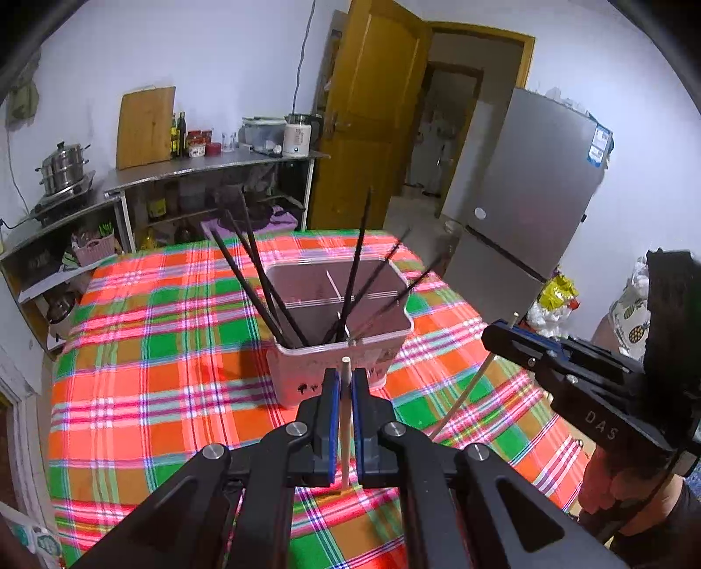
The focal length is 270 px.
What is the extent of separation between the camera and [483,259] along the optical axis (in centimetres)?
117.4

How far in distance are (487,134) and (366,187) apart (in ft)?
5.522

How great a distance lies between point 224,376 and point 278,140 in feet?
4.751

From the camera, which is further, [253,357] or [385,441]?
[253,357]

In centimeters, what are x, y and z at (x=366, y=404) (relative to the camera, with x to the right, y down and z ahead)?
(0.7, 3.5, 9.2)

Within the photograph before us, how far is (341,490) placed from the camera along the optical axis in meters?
0.237

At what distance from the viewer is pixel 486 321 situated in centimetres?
126.5

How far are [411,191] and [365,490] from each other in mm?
3817

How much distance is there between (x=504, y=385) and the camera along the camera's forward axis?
14.71 inches

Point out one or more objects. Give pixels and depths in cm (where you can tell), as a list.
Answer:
- pale wooden chopstick (345, 420)
- pink utensil caddy (333, 363)
- plaid tablecloth (154, 372): 27.7 cm

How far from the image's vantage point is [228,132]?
125.9 centimetres

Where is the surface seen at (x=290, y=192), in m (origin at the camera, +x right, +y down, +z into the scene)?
(-0.372, -0.742, 1.624)

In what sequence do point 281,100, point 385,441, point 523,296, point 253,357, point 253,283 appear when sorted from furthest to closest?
point 281,100 > point 523,296 > point 253,283 > point 253,357 > point 385,441

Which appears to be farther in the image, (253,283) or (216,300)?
(253,283)

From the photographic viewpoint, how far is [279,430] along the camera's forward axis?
8.0 centimetres

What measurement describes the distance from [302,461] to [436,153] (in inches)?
171.61

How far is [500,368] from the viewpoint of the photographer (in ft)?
1.301

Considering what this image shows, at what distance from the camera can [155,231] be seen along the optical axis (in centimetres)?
124.1
